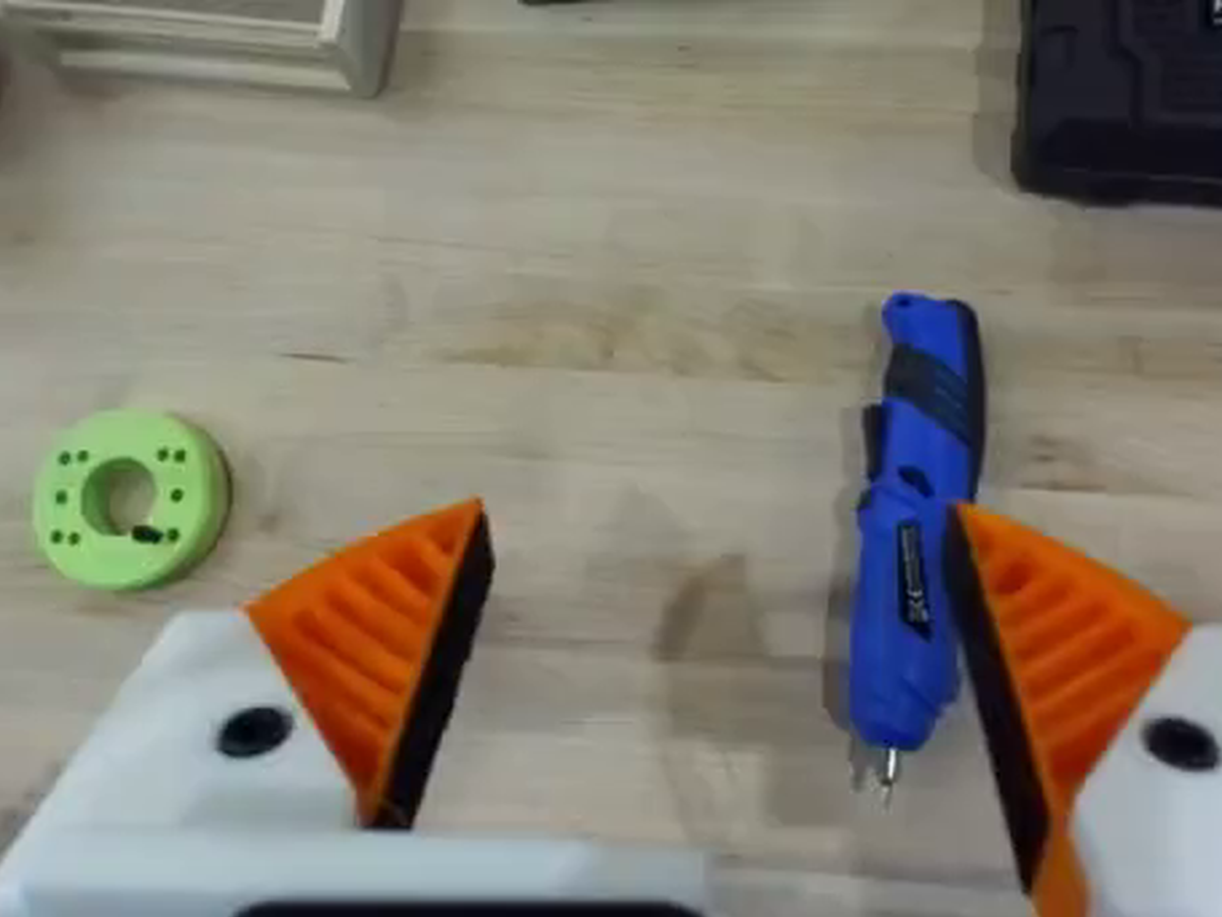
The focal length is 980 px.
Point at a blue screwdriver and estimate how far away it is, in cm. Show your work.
Location: (925, 424)
Edges: (905, 753), (932, 298)
Size in the image = √((932 - 905)² + (753 - 298)²) = 456 px
Physical size ≈ 20.1 cm
Depth = focal length · physical size / size in the image = 980 · 20.1 / 456 = 43.2 cm
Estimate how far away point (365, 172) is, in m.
0.51
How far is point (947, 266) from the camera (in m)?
0.48
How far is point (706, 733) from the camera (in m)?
0.45
